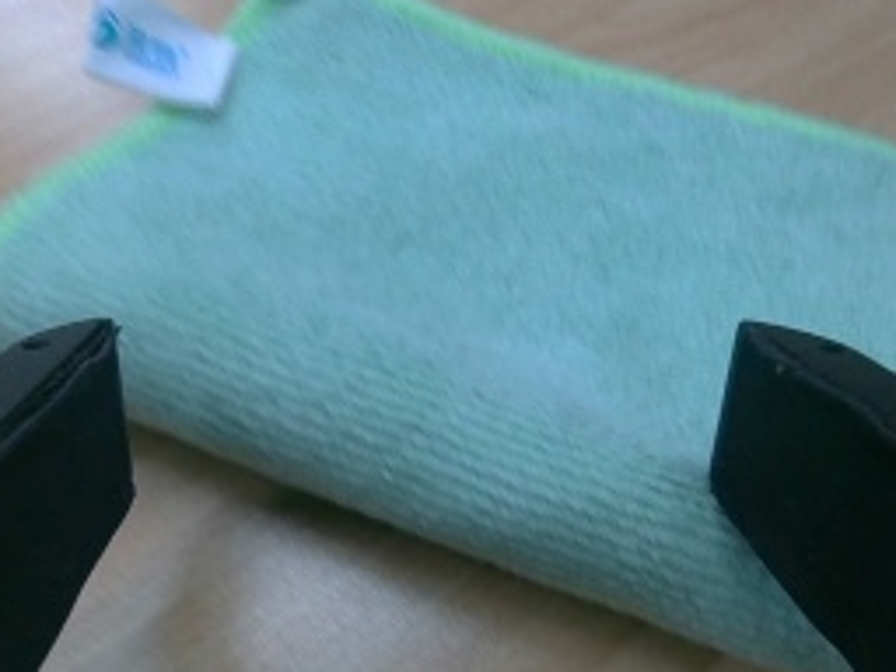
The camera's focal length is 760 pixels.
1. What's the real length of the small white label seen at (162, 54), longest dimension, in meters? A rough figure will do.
0.03
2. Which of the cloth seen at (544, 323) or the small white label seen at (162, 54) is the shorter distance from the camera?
cloth
